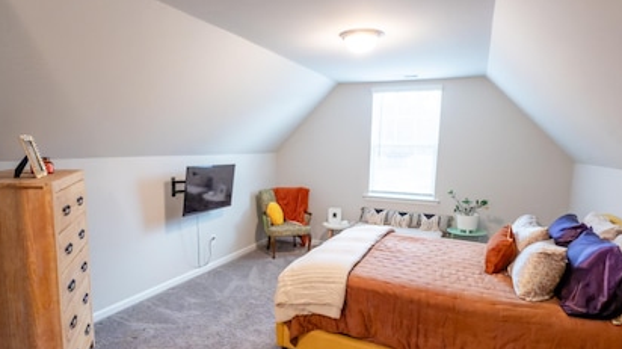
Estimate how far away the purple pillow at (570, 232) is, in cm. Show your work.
Edge pixels: (551, 239), (577, 216)
Actual size: about 25.2 cm
Apparent size = sqrt((577 - 551)^2 + (239 - 216)^2) = 35 px
Focal length: about 380 px
Distance from the camera = focal length * actual size / apparent size = 380 * 25.2 / 35 = 273.6 cm
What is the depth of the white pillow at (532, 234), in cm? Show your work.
Edge pixels: (515, 243), (547, 227)
Actual size: about 27.4 cm
Apparent size = sqrt((547 - 515)^2 + (243 - 227)^2) = 36 px
Distance from the camera = focal length * actual size / apparent size = 380 * 27.4 / 36 = 289.2 cm
